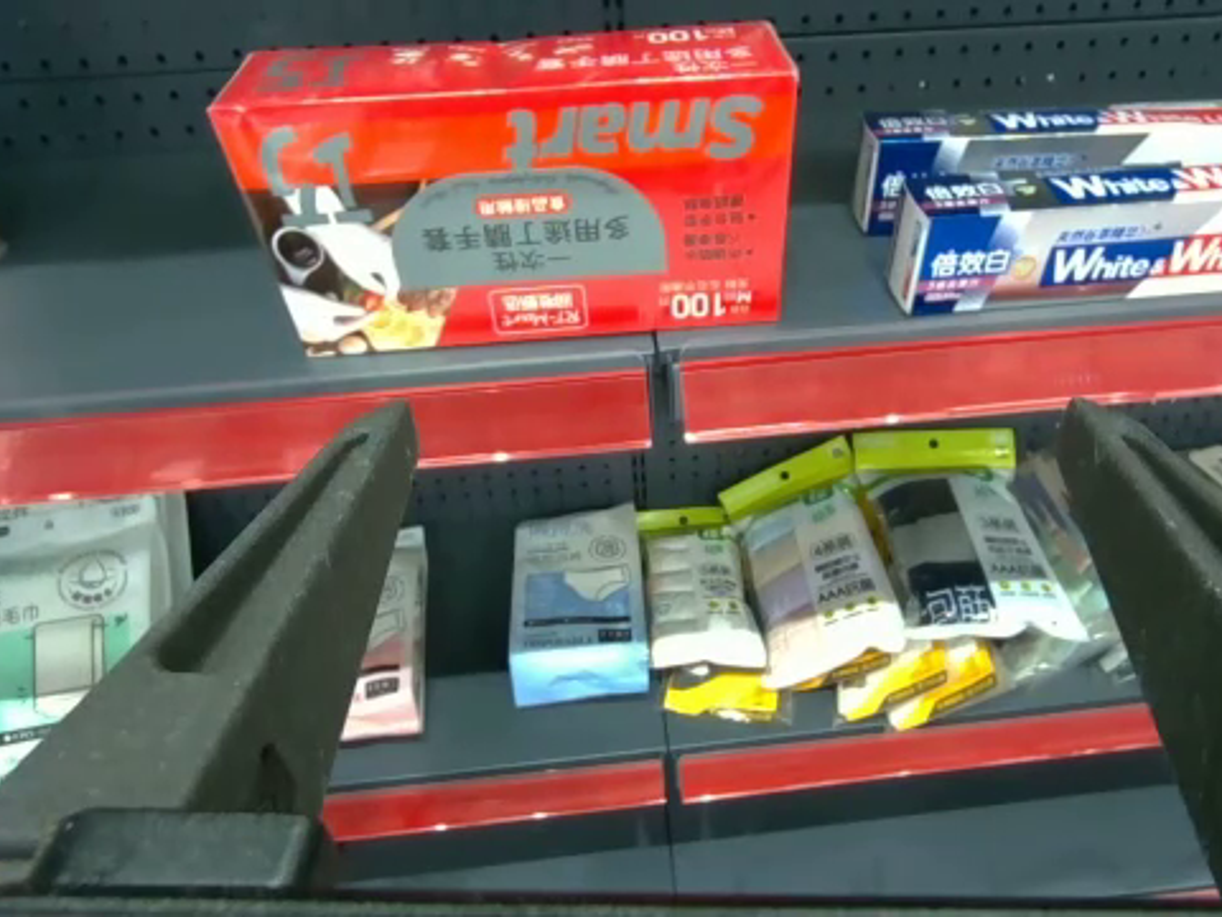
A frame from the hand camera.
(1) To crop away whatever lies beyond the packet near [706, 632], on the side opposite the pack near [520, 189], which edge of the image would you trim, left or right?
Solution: right
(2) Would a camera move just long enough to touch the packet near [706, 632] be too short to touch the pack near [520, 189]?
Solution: no
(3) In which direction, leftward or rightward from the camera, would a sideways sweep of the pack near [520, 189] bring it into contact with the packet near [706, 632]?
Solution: rightward
